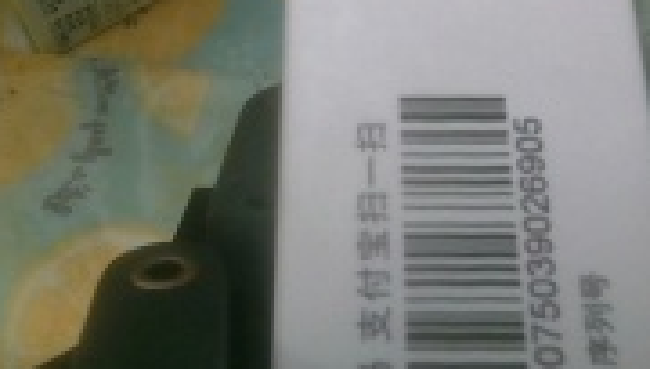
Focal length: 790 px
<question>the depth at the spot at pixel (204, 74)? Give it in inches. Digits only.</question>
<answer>7.2</answer>
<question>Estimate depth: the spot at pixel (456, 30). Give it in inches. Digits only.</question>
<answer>2.4</answer>
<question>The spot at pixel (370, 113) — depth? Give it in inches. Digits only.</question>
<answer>2.4</answer>
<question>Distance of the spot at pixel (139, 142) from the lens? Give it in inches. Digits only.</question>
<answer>7.0</answer>
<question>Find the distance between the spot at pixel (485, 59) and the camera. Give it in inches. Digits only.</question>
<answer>2.4</answer>
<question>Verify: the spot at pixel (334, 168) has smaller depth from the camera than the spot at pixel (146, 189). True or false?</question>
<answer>True</answer>
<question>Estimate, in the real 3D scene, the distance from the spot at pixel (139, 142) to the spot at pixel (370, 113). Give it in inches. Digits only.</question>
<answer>5.0</answer>
